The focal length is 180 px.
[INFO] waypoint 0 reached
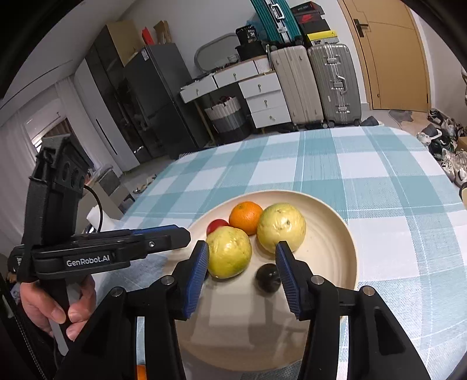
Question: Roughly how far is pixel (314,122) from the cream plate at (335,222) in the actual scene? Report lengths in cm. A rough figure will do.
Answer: 150

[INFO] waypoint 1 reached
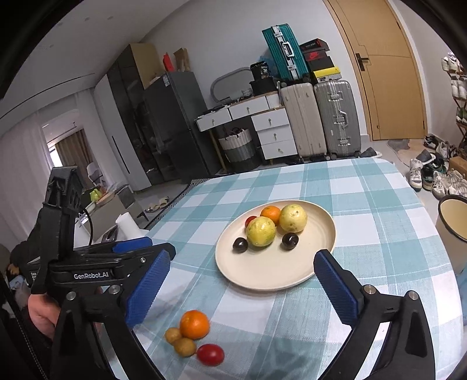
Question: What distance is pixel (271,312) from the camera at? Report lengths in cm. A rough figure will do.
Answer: 19

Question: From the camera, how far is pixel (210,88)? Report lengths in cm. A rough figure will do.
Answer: 192

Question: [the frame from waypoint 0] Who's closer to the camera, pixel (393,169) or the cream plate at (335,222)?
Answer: cream plate at (335,222)

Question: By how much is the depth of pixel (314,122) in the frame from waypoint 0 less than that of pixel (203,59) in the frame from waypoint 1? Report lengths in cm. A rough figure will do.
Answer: 38

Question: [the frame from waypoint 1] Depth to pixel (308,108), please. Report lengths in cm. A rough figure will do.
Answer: 134

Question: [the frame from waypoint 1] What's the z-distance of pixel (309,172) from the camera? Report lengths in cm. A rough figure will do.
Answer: 48

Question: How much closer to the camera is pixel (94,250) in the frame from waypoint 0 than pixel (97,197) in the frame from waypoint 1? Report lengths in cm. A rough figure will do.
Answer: 101

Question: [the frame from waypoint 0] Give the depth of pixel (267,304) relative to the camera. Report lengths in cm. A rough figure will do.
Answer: 14

